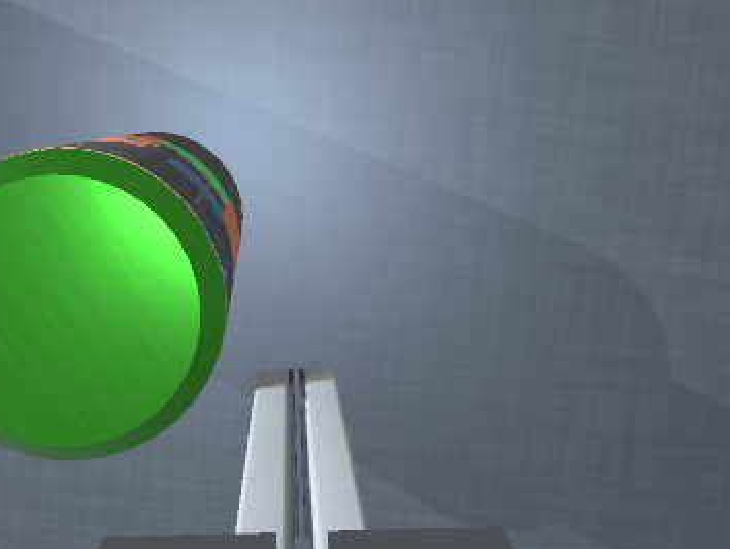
Operator: what depth is the can at (77,292) at
(Unit: inches)
Robot: 5.2 inches
Operator: The point at (665,496) is how far from the camera in inches?
Robot: 11.9 inches
Operator: Say the depth of the point at (504,29). (Unit: inches)
Robot: 10.5 inches
